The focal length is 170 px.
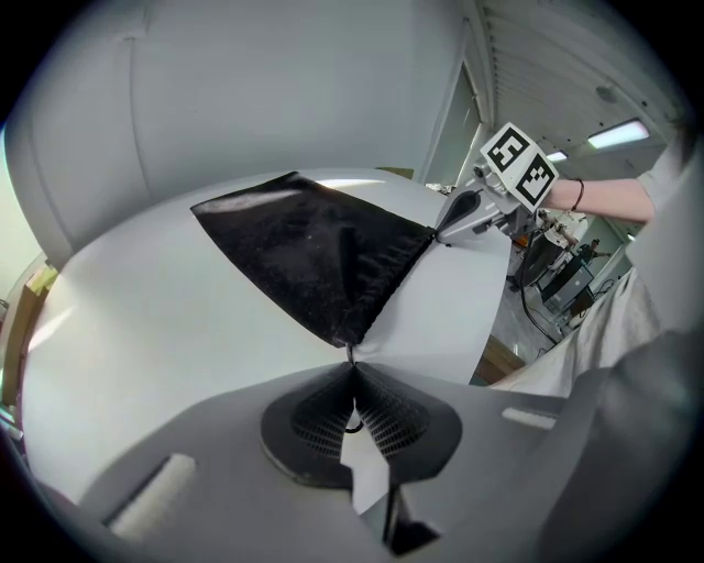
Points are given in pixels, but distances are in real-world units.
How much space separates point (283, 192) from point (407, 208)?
0.265 metres

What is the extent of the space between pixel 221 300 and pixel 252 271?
43 millimetres

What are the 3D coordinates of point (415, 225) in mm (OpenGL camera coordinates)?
(110, 94, -274)

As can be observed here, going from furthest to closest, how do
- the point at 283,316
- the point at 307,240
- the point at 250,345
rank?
1. the point at 307,240
2. the point at 283,316
3. the point at 250,345

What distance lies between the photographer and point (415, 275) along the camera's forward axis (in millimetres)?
194

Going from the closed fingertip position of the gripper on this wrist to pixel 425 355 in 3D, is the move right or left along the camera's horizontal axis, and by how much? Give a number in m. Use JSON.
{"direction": "right", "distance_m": 0.054}

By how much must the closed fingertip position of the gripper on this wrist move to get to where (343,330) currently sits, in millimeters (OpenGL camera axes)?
(-15, 12, -21)

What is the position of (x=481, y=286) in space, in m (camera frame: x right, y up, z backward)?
(0.186, -0.011, -0.203)

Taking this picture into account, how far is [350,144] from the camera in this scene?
0.679 meters

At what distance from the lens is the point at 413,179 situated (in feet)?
4.557

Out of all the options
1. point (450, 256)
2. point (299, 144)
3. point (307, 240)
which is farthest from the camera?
point (299, 144)

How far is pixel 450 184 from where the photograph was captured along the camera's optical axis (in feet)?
8.971

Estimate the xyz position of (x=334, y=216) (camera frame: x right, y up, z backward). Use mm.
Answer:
(-28, 101, -254)

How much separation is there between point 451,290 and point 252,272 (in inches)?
9.04

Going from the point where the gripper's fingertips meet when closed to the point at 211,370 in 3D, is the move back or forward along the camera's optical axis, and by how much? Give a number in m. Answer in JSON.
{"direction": "back", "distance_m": 0.019}

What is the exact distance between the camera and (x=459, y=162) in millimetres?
2517

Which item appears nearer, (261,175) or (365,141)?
(261,175)

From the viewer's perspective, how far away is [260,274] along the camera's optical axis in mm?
157

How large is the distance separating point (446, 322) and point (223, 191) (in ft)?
1.546

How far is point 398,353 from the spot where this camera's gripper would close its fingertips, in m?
0.036

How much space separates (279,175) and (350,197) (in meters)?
0.245

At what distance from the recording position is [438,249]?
247 millimetres

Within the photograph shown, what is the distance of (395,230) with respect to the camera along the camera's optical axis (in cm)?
25.2

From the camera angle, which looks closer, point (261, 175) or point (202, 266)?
point (202, 266)

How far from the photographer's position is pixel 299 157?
555mm

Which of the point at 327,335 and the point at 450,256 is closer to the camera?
the point at 327,335

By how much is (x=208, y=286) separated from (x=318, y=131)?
2.366ft
